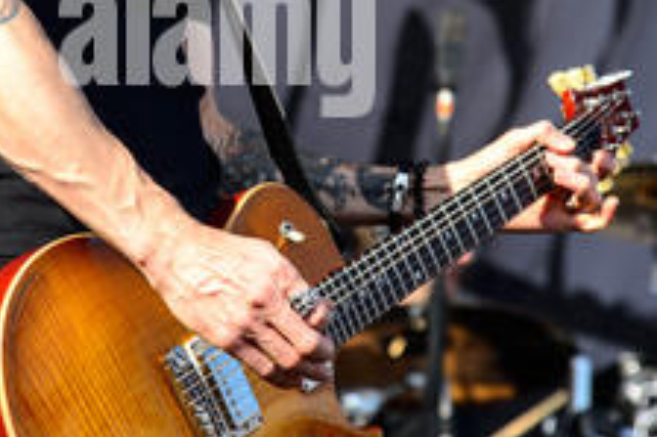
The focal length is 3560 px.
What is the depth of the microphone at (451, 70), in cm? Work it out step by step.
Edges: (451, 10), (443, 130)
True size across the view ≈ 33.5 cm
Size in the image = √((451 − 443)² + (130 − 10)²) = 120 px
Distance from the camera = focal length × true size ÷ size in the image = 3560 × 33.5 ÷ 120 = 993.8 cm
